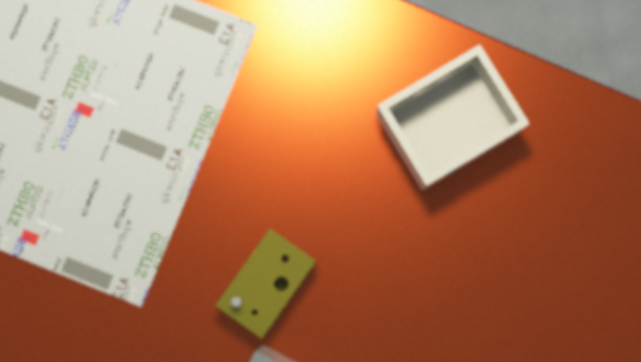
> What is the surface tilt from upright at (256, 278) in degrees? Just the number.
90
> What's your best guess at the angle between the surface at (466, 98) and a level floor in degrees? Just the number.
0
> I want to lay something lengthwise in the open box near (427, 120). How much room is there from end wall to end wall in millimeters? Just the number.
70
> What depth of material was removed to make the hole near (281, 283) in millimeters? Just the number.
14
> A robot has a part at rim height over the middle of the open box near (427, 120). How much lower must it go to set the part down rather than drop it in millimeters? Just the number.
31
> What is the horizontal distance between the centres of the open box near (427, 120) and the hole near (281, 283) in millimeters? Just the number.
159
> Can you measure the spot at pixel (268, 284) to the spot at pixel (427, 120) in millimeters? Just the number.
156
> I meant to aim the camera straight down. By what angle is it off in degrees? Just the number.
6
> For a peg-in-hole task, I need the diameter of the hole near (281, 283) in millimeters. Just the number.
10
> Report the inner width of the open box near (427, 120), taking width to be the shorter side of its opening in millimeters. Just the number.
52
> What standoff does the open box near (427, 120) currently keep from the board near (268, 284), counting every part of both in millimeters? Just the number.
87
